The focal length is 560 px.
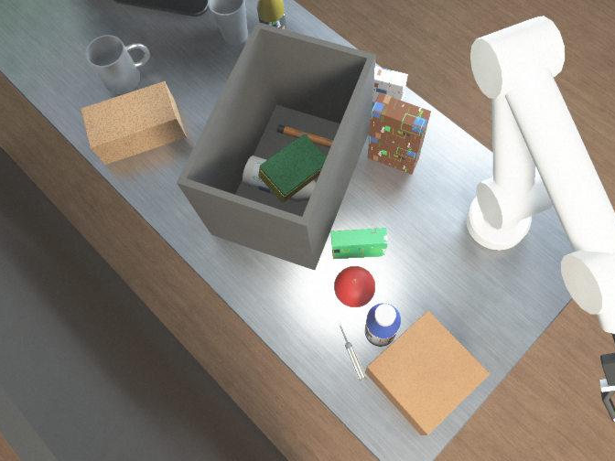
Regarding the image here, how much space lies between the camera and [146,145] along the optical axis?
3.487 feet

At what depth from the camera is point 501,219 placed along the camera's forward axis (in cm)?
84.6

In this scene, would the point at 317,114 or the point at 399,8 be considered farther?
the point at 399,8

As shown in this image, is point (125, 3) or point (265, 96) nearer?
point (265, 96)

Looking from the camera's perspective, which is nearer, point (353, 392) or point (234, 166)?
point (353, 392)

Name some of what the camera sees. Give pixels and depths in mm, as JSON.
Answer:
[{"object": "bottle", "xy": [382, 324], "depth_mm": 801}, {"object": "box", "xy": [359, 243], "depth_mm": 907}]

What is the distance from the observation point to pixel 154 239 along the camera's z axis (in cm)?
190.4

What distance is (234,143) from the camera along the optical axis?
3.095 feet

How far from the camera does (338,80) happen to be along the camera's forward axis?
0.941 metres

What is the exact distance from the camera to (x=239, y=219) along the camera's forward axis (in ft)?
2.817

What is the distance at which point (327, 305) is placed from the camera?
3.116 ft

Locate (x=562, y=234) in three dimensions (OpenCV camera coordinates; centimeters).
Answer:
(44.5, 0.7, 96.6)

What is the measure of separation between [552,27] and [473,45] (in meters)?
0.096

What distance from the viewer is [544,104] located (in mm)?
682

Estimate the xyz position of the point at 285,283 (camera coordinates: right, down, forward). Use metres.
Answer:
(-0.039, 0.091, 0.969)

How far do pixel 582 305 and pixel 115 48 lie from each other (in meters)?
0.946

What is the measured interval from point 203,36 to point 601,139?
4.783 feet

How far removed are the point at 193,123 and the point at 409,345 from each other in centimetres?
59.3
